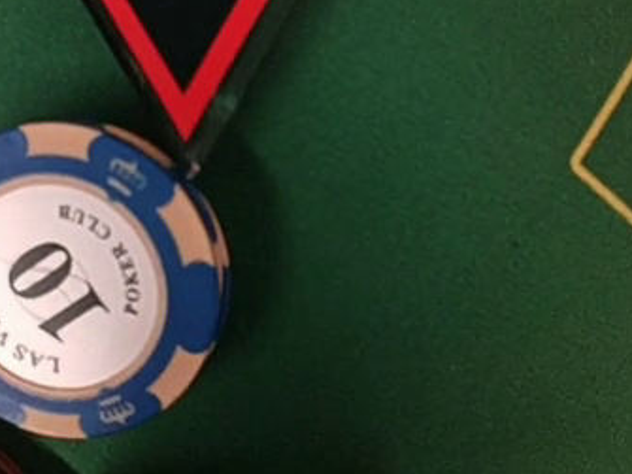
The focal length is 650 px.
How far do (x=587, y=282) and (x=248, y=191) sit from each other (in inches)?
2.07

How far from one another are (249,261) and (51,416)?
0.033 meters

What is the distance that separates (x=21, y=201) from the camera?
0.070 meters

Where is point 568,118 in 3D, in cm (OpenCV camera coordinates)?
(3.7, -1.6, 8.8)

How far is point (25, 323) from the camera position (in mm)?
73

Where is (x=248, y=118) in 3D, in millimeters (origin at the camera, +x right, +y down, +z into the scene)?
(-9, -15, 84)

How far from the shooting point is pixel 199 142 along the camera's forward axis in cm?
7.4

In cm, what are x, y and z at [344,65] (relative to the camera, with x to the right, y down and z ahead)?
(0.4, -2.2, 8.4)

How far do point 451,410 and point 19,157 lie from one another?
0.231 ft

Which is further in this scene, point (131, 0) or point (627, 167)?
point (627, 167)

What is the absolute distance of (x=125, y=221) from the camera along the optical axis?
0.234 ft

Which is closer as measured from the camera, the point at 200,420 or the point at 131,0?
the point at 131,0

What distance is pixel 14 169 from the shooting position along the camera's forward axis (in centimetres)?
6.9

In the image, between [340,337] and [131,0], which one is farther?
[340,337]

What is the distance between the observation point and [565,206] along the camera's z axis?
90mm

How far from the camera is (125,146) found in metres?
0.070

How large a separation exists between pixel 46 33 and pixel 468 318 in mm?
71

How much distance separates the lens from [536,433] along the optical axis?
9.8 cm

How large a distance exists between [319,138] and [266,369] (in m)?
0.033

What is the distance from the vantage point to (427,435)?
0.096m

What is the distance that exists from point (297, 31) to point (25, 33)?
3.7 centimetres
